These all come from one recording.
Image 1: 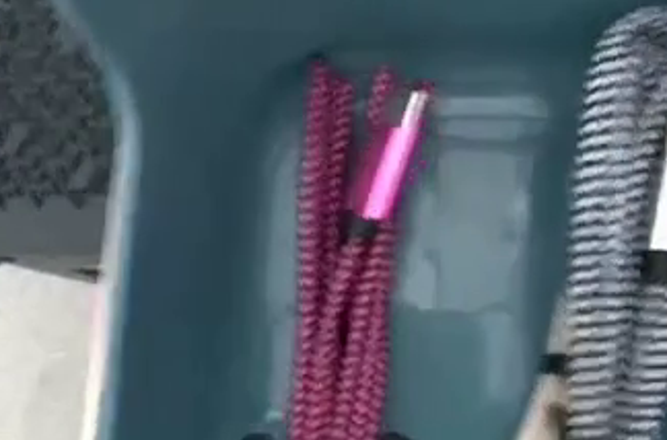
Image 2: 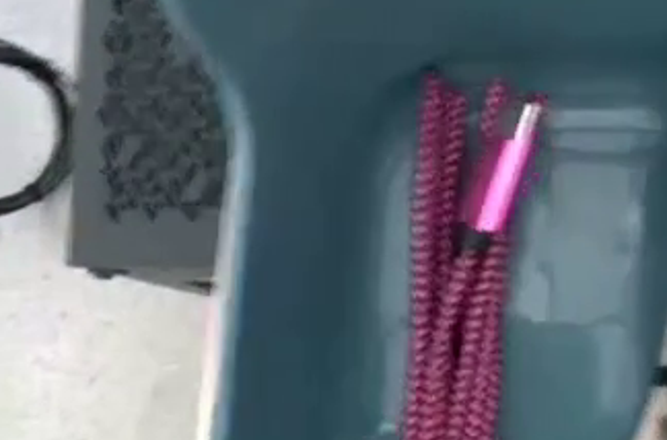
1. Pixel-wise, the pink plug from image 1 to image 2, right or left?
right
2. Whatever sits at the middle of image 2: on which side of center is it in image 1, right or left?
left
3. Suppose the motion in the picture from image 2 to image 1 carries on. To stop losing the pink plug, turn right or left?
left
